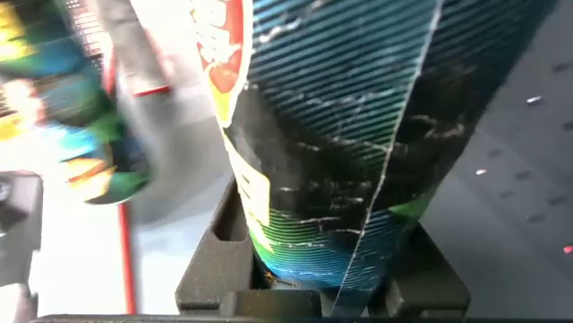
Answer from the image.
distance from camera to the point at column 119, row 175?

Close to 204 mm.

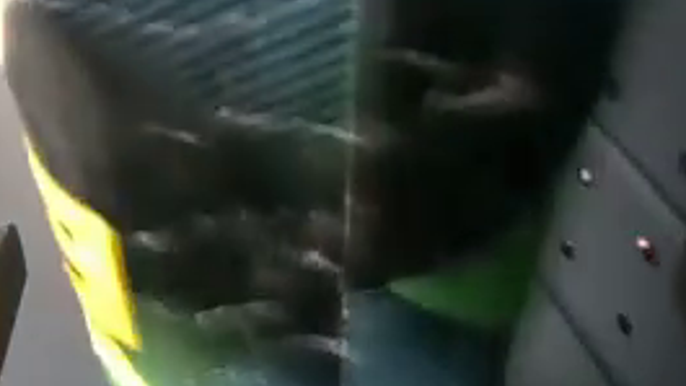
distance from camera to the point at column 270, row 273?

Close to 77 mm.

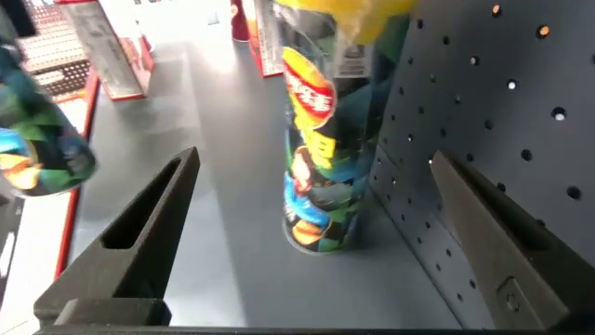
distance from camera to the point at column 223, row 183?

Close to 320 mm.

